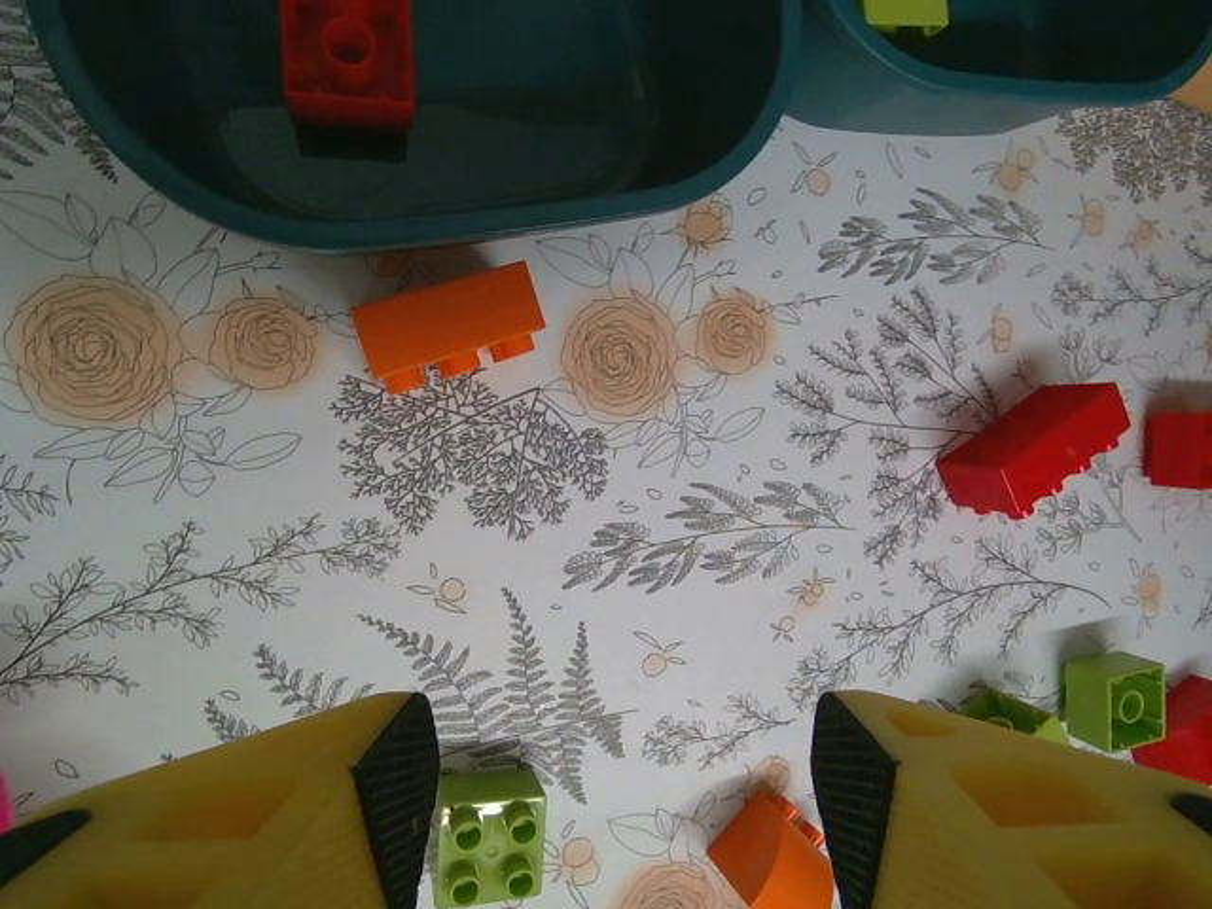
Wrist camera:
Query: If image x increased to the left instead, would the x of the green brick at (x=1112, y=690) minus the x of the orange lego at (x=440, y=326) be positive or negative?
A) positive
B) negative
Result: B
Query: After exchanging the positions of the orange lego at (x=440, y=326) and the green brick at (x=1112, y=690), would the camera see the green brick at (x=1112, y=690) as the more distant of the two?
A) no
B) yes
Result: A
Query: Where would you grab the small red lego at (x=1015, y=463), its right or left side, to pull it in toward the middle of the image?
A) right
B) left
Result: B
Query: A graduated filter darkens the photo progressively toward its bottom edge. Which of the orange lego at (x=440, y=326) or the small red lego at (x=1015, y=463) gets darkened more?
A) the orange lego
B) the small red lego
Result: B
Query: Pushing it toward the image centre, which direction does the green brick at (x=1112, y=690) go: left or right?
A) left
B) right
Result: A
Query: If an editor dragged the two together until they overlapped, respecting occlusion by depth, which of the orange lego at (x=440, y=326) or the green brick at (x=1112, y=690) would get covered?
A) the orange lego
B) the green brick
Result: B
